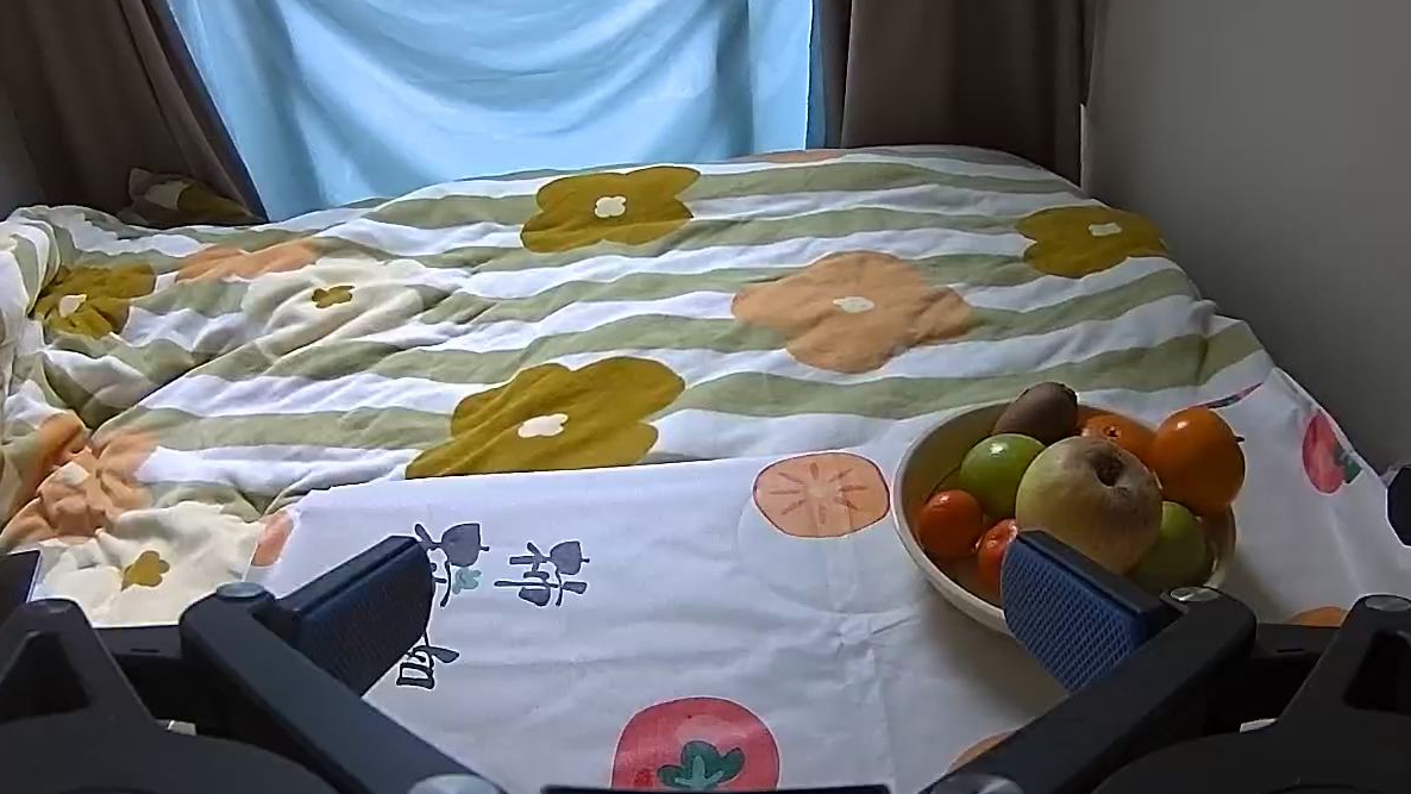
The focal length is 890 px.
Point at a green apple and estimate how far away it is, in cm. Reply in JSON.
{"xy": [991, 469], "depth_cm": 47.2}
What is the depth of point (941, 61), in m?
1.601
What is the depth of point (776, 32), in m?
1.724
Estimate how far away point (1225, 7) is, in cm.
110.3
